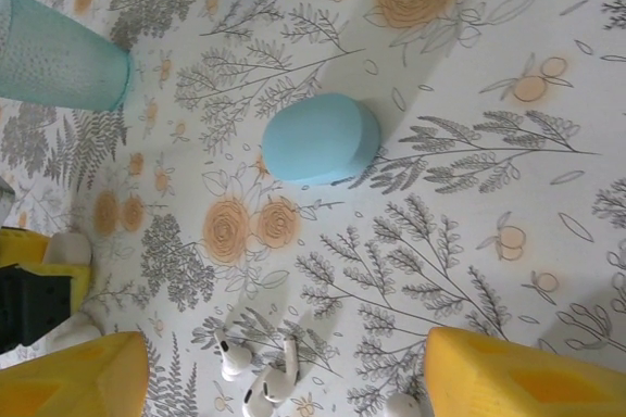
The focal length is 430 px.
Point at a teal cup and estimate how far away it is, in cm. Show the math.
Pixel: (33, 54)
Endpoints: (43, 104), (61, 14)
Size in pixels = sqrt((61 - 43)^2 + (104 - 14)^2) = 92 px
Physical size ≈ 6.7 cm
Depth = focal length * physical size / size in pixels = 430 * 6.7 / 92 = 31.3 cm
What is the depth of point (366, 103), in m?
0.215
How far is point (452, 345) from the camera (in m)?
0.080
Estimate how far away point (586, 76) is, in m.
0.158
